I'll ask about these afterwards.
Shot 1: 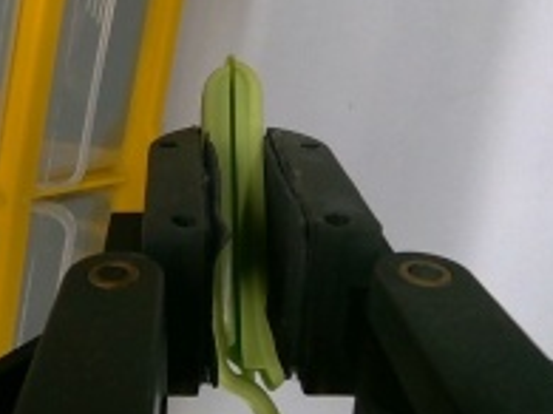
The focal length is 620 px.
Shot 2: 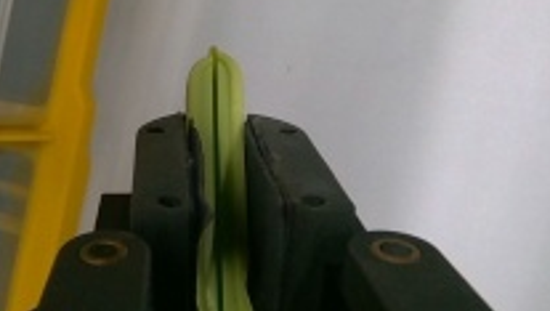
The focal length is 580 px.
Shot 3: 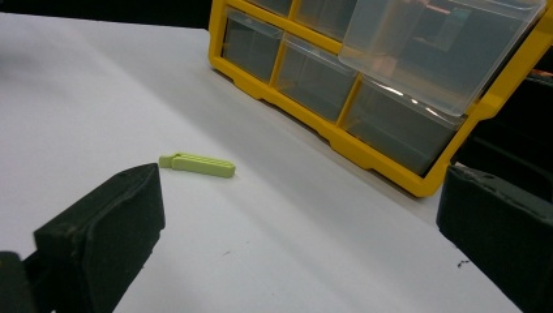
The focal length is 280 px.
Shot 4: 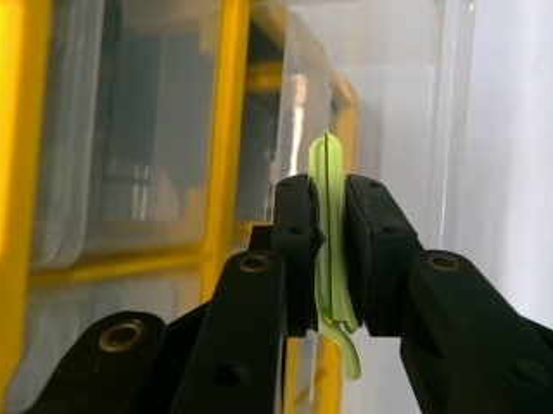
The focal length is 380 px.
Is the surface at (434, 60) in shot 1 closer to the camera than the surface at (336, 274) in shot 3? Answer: no
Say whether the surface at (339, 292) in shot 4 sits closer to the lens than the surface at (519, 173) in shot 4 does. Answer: yes
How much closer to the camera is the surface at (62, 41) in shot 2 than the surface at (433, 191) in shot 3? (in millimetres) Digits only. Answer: 89
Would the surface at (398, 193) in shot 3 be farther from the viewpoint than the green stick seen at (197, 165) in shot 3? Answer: yes
